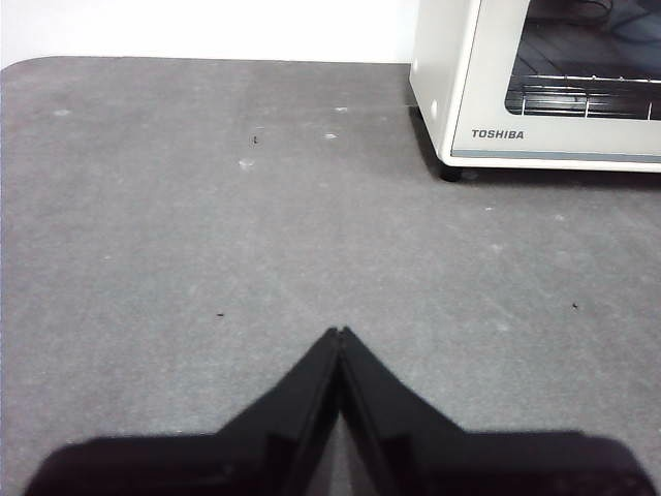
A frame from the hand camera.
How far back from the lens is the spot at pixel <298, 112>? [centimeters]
Roughly 52.5 cm from the viewpoint.
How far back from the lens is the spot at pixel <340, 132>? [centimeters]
Roughly 48.6 cm from the viewpoint.
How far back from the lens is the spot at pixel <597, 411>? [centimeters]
Roughly 23.3 cm from the viewpoint.
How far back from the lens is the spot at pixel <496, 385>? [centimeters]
Roughly 24.2 cm from the viewpoint.
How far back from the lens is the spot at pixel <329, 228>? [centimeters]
Roughly 34.7 cm from the viewpoint.
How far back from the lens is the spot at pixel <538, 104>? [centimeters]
Roughly 35.5 cm from the viewpoint.
